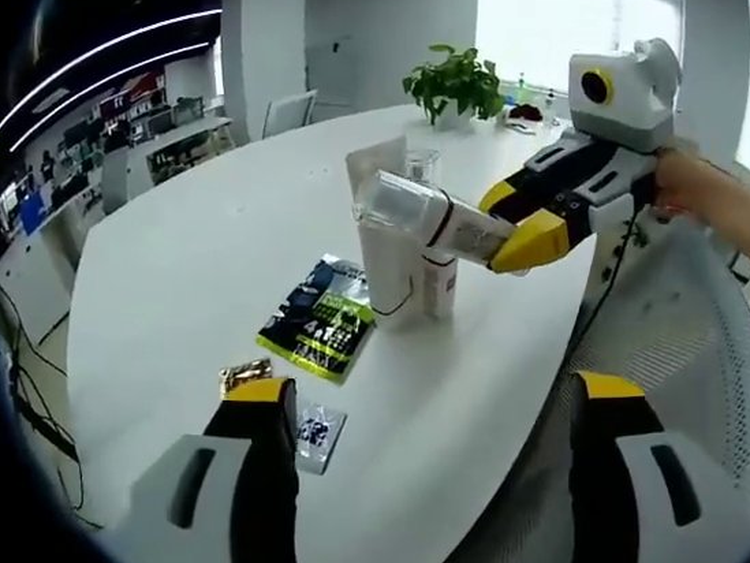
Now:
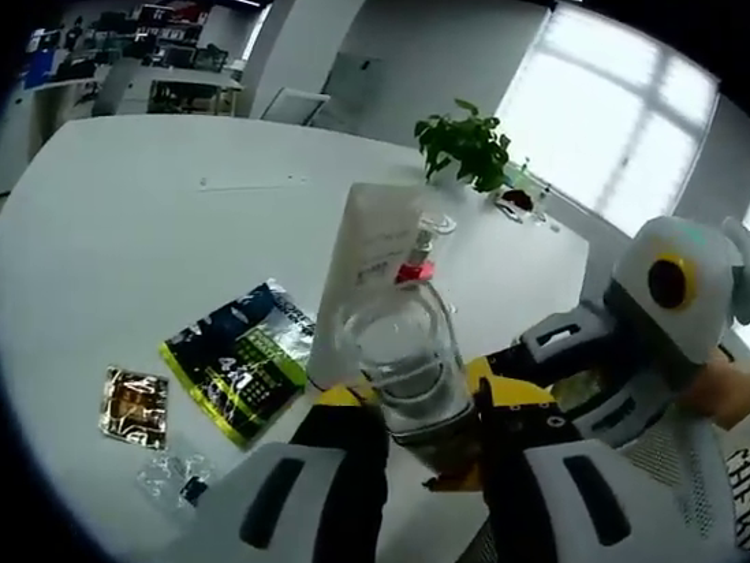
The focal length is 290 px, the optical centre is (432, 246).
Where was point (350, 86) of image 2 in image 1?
[331, 72]
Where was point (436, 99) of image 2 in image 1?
[413, 52]
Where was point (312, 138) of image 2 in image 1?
[316, 132]
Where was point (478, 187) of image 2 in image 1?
[483, 116]
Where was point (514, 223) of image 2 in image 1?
[528, 137]
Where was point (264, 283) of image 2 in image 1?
[321, 260]
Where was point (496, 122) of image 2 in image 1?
[474, 51]
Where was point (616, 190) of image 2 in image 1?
hidden
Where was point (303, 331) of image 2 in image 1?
[363, 282]
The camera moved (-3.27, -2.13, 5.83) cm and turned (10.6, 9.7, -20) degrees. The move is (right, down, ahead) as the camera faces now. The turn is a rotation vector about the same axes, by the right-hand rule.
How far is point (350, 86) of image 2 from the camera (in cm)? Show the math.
Match in image 1: (331, 72)
Lens distortion: too large to triangulate
Estimated depth ≈ 295.3 cm
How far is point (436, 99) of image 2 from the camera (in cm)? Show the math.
Match in image 1: (413, 52)
Lens distortion: too large to triangulate
Estimated depth ≈ 256.7 cm
